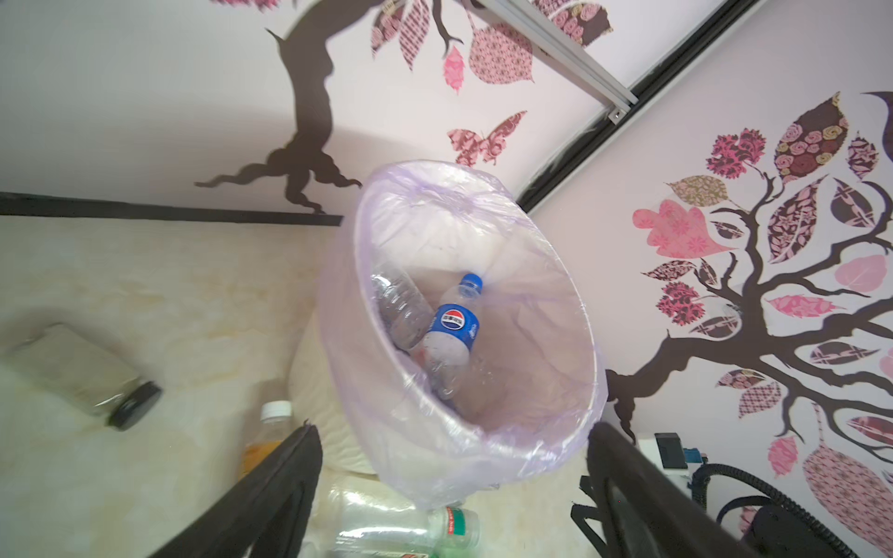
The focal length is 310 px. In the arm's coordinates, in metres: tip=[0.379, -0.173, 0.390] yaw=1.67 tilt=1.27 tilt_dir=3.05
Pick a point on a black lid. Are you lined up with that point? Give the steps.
Black lid: pixel (141, 400)
Going straight down, the gripper lands at: (268, 537)
Gap right in the picture ≈ -0.151 m
Gap up in the picture ≈ 0.088 m
Picture right, in the arm's axes = (cos(yaw), sin(yaw)) = (cos(1.67), sin(1.67)) = (-0.099, 0.995)
Picture up, in the arm's axes = (-sin(yaw), cos(yaw)) = (-0.995, -0.099)
Move = gap right · picture right + gap up · picture up = -0.151 · (-0.099, 0.995) + 0.088 · (-0.995, -0.099) = (-0.073, -0.159) m
Target = tip + move = (0.379, -0.173) + (-0.073, -0.159) = (0.306, -0.332) m
Length of the move = √((-0.073)² + (-0.159)²) = 0.175 m
Lined up (within 0.02 m)? 0.175 ≥ 0.02, so no
